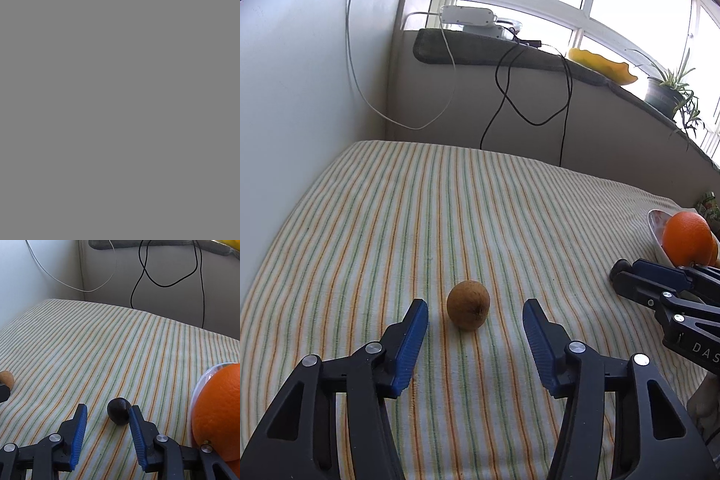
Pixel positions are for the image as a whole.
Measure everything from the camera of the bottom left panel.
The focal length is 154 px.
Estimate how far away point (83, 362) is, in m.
0.194
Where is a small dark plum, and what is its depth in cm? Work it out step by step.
Position in the image: (118, 414)
Edges: (116, 424), (120, 397)
Size in pixels = sqrt((120 - 116)**2 + (424 - 397)**2) = 27 px
True size ~ 2.4 cm
Depth = focal length * true size / size in pixels = 154 * 2.4 / 27 = 13.7 cm
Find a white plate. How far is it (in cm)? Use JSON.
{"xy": [197, 385], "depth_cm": 12.1}
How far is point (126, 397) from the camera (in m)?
0.157
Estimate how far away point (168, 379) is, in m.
0.169
